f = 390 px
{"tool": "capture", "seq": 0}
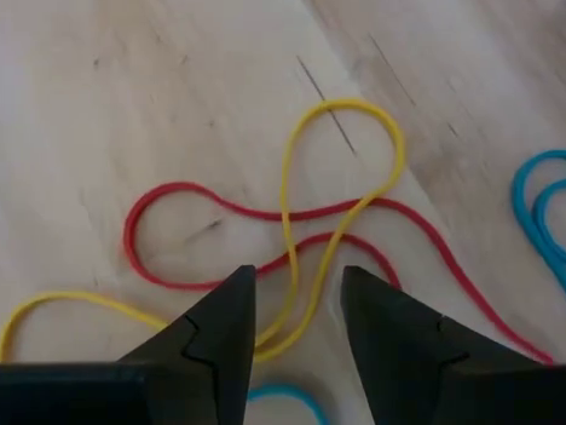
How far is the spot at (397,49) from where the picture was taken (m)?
The camera is separated from the spot at (397,49) by 0.122 meters.

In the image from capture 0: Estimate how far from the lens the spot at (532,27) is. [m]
The spot at (532,27) sits 0.124 meters from the camera.

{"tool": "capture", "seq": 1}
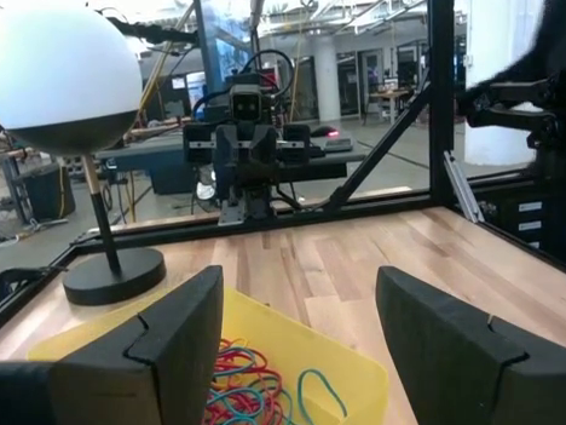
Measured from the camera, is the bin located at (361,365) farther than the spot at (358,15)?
no

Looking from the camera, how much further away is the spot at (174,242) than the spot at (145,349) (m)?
In this image, the spot at (174,242) is behind the spot at (145,349) by roughly 0.500 meters.

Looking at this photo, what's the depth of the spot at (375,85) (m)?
The spot at (375,85) appears at a camera distance of 3.605 meters.

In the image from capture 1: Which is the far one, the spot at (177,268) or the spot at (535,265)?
From the camera's viewpoint, the farther of the spot at (177,268) and the spot at (535,265) is the spot at (177,268).

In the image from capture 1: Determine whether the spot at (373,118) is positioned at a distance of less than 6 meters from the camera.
yes

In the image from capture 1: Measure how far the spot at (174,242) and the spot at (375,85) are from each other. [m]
Between the spot at (174,242) and the spot at (375,85), the distance is 3.420 meters.

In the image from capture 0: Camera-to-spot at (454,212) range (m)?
In camera coordinates, the spot at (454,212) has a depth of 0.114 meters.

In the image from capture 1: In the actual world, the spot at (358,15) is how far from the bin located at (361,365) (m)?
The direct distance between the spot at (358,15) and the bin located at (361,365) works out to 3.628 meters.

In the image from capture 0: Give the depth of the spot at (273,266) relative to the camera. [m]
The depth of the spot at (273,266) is 0.109 meters.

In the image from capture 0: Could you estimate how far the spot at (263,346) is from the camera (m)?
Looking through the camera, the spot at (263,346) is about 0.106 meters away.

